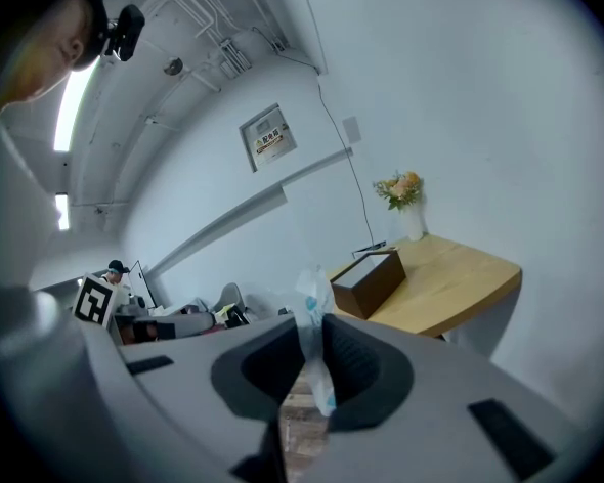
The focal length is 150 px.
Please tell me the depth of the point at (201,167) as seen from the camera.
1.52 meters
When you look at this picture and think about how far things are from the camera, which would you say is nearer, the point at (356,128) or the point at (312,142)?
The point at (356,128)
How far back from the lens is the point at (220,234)?
1.69 meters
